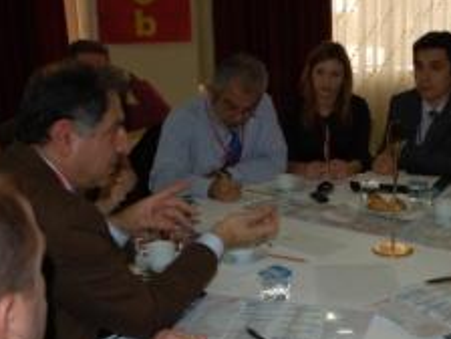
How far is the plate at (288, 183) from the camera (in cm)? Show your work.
Edge pixels: (275, 182), (302, 182)
Physical span ≈ 10.5 cm
Apparent span = 302 - 275 = 27 px
Focal length ≈ 670 px
Distance from the camera = focal length × physical span / apparent span = 670 × 10.5 / 27 = 260.6 cm
